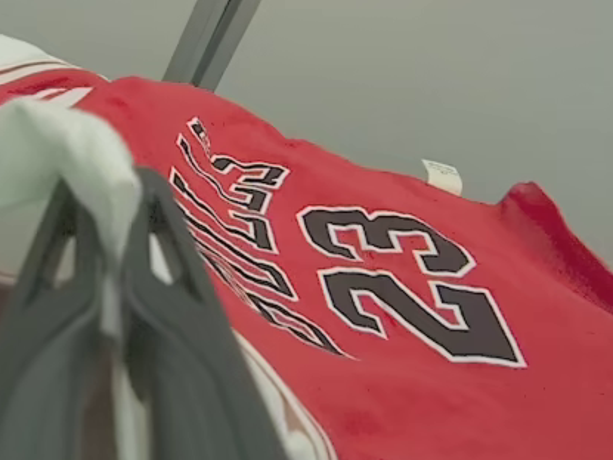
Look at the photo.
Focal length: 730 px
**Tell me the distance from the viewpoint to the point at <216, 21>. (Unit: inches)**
About 27.1 inches.

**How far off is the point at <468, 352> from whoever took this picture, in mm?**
About 329 millimeters.

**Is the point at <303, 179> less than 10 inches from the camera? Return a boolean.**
False

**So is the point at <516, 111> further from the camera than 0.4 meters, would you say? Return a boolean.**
True

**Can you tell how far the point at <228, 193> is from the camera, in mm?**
About 356 millimeters.

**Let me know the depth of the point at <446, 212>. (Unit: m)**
About 0.457 meters.

